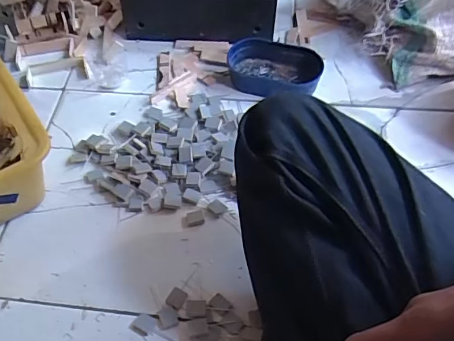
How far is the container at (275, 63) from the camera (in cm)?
77.5
